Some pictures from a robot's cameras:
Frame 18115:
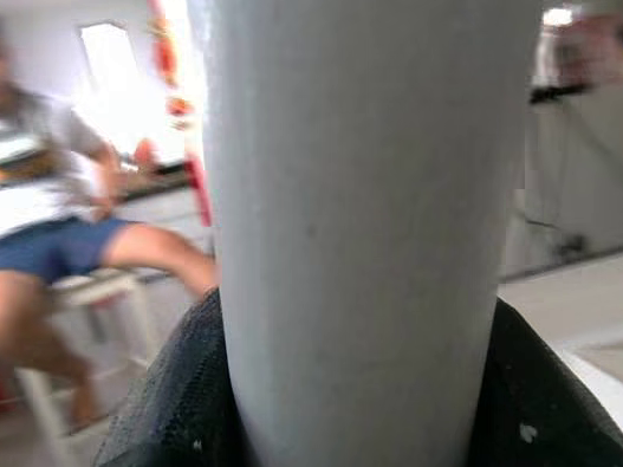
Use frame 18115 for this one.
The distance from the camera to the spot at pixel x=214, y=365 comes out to 62 millimeters.
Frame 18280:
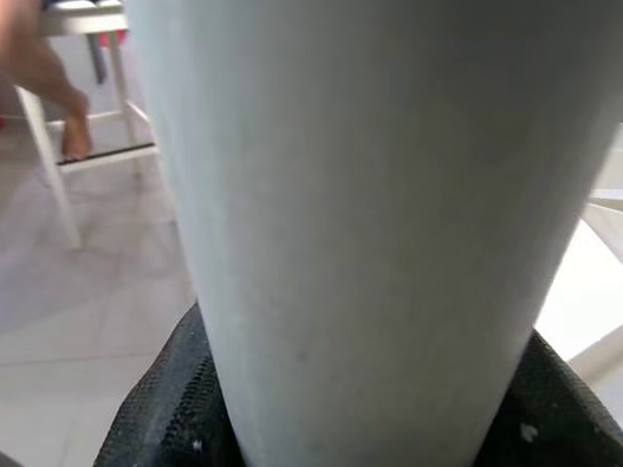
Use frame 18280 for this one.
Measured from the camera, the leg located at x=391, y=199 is 47 millimeters away.
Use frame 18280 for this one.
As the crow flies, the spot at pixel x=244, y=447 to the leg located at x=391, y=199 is 38 millimeters.
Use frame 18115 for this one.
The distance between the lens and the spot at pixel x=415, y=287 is 53 millimeters.
